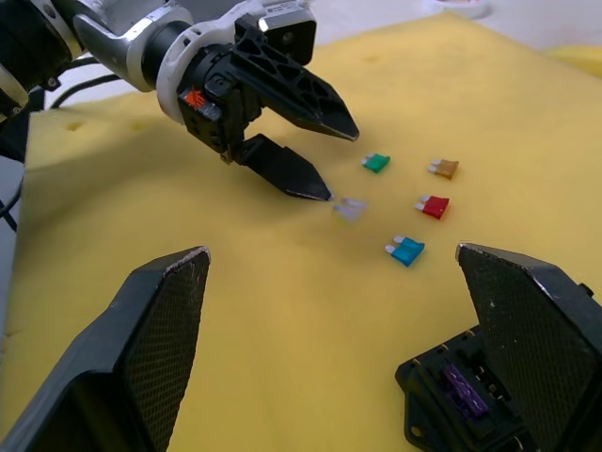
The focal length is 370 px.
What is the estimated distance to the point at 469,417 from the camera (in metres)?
0.14

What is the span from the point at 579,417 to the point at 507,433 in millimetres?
97

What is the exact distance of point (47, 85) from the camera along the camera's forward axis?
285mm

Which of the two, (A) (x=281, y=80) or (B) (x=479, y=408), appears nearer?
(B) (x=479, y=408)

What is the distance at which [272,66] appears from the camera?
20.4 cm

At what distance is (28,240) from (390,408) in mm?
254

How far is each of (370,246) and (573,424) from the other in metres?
0.18

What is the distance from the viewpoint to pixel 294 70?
0.21 metres

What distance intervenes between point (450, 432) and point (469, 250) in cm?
9.0

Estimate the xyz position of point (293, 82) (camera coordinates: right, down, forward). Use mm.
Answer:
(-4, -78, 202)

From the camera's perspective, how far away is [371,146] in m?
0.31

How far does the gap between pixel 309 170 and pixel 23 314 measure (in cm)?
20.0

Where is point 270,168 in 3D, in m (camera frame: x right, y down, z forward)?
(-0.022, -0.040, 0.267)

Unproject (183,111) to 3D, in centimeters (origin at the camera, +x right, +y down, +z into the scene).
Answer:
(-7.2, -7.0, 22.9)

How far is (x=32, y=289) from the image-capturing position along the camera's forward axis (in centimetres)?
22.4

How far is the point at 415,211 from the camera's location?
259 millimetres

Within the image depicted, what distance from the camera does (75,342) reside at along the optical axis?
6.1 centimetres

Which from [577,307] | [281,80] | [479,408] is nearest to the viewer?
[577,307]

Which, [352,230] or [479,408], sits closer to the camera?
[479,408]

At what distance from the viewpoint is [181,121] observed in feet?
0.80

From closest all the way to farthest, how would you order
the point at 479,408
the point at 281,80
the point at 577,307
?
the point at 577,307 < the point at 479,408 < the point at 281,80

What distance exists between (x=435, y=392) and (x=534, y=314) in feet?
0.32

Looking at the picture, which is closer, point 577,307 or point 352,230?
point 577,307
